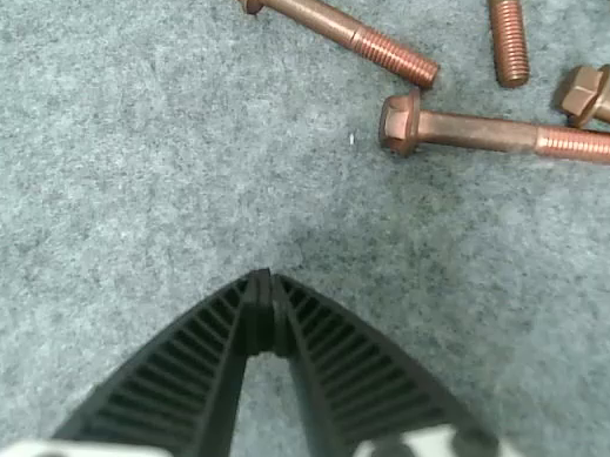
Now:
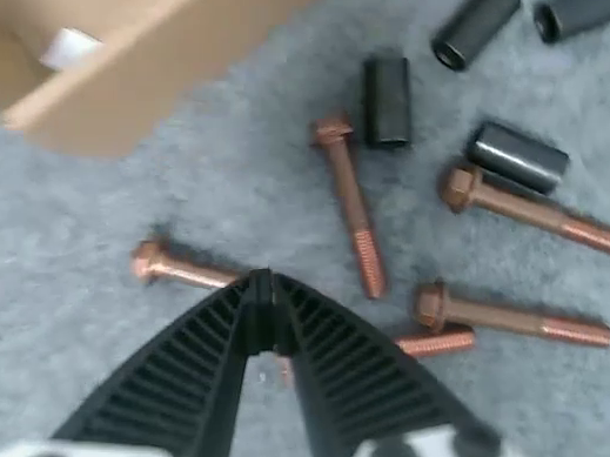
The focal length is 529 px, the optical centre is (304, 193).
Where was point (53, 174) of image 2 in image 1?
out of view
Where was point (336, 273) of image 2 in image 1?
[464, 54]
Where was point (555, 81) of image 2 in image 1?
out of view
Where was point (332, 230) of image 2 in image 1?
[468, 10]
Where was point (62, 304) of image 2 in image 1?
[137, 22]
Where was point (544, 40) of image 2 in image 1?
out of view
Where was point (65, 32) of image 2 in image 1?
out of view
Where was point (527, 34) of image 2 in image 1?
out of view
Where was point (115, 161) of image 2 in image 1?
out of view
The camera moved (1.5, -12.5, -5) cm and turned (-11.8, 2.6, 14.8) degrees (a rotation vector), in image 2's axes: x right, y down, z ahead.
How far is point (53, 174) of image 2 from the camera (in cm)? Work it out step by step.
Match in image 1: out of view, so can't triangulate
Depth by eye ≈ 22.7 cm
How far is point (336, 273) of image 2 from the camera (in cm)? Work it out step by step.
Match in image 1: (464, 54)
Lens distortion: small
With the camera's turn undone = (464, 54) rotated by (11.8, -2.6, -14.8) degrees = (393, -105)
Parallax in y = -105 − 273 = -378 px
Pixels from centre = -105 − 193 = -298 px
Depth = (focal length × move down − pixels from centre × move ahead) / parallax = (529 × (-12.5) − (-298) × (-5)) / (-378) = (-6612.5 − 1490) / (-378) = -8102.5 / (-378) = 21.4 cm
